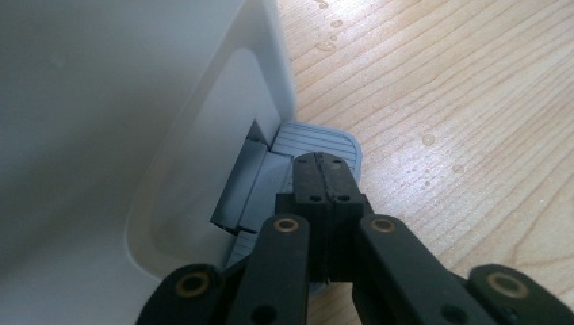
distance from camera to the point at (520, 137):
12.0 cm
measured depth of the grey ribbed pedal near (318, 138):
11.5 cm
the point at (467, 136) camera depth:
12.5 cm
